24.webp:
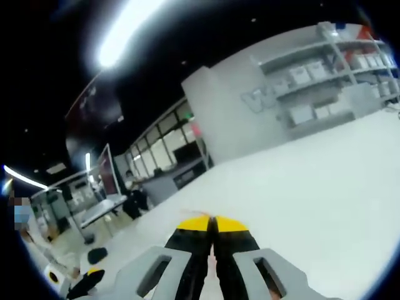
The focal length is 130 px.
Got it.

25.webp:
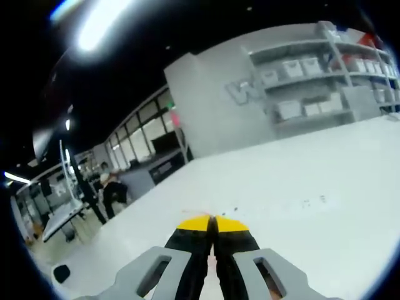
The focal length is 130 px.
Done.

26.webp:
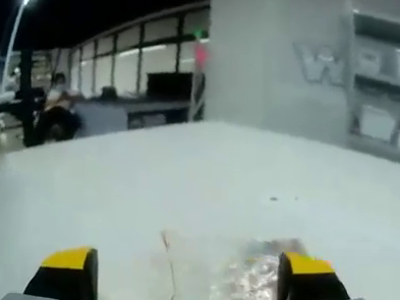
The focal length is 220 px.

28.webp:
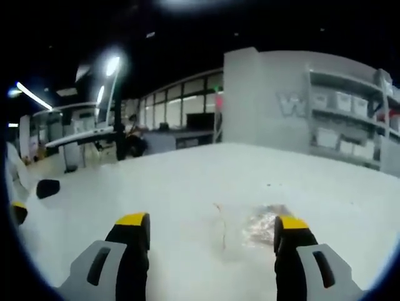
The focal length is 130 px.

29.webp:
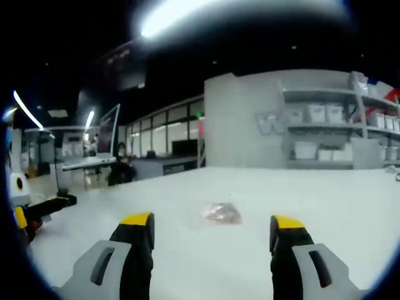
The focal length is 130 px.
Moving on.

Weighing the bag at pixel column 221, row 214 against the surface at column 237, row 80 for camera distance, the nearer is the bag at pixel column 221, row 214.
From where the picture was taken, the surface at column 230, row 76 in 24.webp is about 2.41 meters away.
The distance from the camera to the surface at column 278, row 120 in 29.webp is 2.33 meters.
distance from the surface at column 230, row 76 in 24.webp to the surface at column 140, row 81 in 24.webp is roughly 1.93 meters
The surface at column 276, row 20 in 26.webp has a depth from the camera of 2.13 meters.
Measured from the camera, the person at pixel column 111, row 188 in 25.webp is 2.05 meters away.
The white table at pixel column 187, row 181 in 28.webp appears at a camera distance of 0.32 meters.
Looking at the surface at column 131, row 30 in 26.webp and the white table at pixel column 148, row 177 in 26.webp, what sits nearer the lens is the white table at pixel column 148, row 177 in 26.webp.
